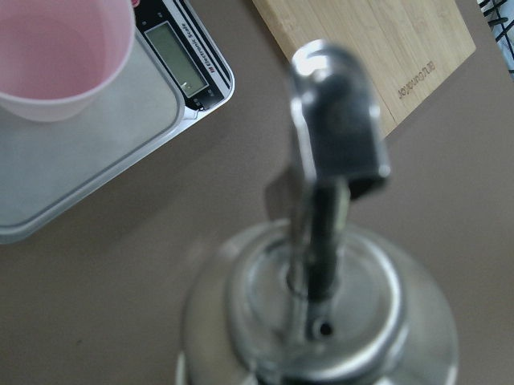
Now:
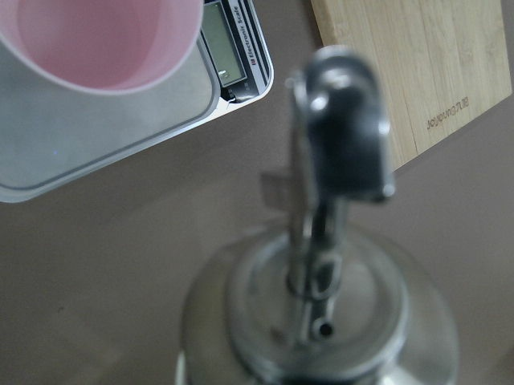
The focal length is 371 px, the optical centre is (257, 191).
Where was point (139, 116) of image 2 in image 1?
[112, 137]
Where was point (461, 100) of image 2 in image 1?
[426, 65]
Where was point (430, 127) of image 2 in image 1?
[401, 96]
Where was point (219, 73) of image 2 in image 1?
[182, 86]
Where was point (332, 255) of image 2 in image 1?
moved
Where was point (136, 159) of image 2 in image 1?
[122, 182]
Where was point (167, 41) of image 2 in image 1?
[113, 54]
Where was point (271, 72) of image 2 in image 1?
[232, 76]
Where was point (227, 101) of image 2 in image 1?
[195, 110]
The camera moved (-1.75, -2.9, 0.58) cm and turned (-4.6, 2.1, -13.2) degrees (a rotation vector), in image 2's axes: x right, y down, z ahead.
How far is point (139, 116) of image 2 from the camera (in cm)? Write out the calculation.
In image 1: (112, 137)
Lens distortion: small
Without the rotation = (112, 137) rotated by (4.6, -2.1, 13.2) degrees = (114, 71)
Disparity in y = 71 - 116 = -45 px
Pixels from centre = 71 - 191 = -120 px
Depth = (focal length * move down - pixels from centre * move ahead) / disparity = (371 * (-2.9) - (-120) * 0.58) / (-45) = (-1075.9 - (-69.6)) / (-45) = -1006.3 / (-45) = 22.4 cm
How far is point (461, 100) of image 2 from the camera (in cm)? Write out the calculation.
In image 1: (426, 65)
Lens distortion: small
Without the rotation = (426, 65) rotated by (4.6, -2.1, 13.2) degrees = (442, 75)
Disparity in y = 75 - 100 = -25 px
Pixels from centre = 75 - 191 = -116 px
Depth = (focal length * move down - pixels from centre * move ahead) / disparity = (371 * (-2.9) - (-116) * 0.58) / (-25) = (-1075.9 - (-67.28)) / (-25) = -1008.62 / (-25) = 40.3 cm
